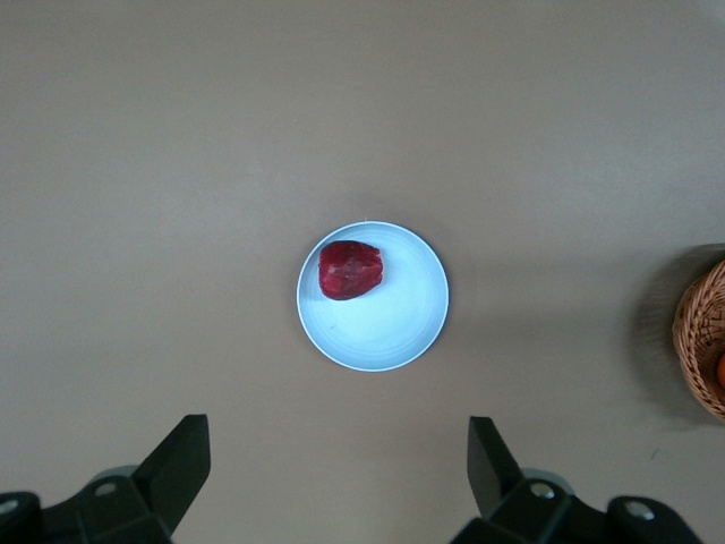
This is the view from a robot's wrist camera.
From where the picture was taken, the spot at (436, 400) is about 24.1 in away.
distance from the spot at (242, 337) to the spot at (420, 82) is roughly 16.4 in
The estimated depth of the spot at (121, 86) from the camera is 22.9 in.
In this image, the depth of the spot at (212, 99) is roughly 22.8 in.
The distance of the spot at (700, 448) from the spot at (283, 67) is about 30.3 in.
The distance separating the spot at (436, 400) and the spot at (121, 86) is roughly 23.7 in.
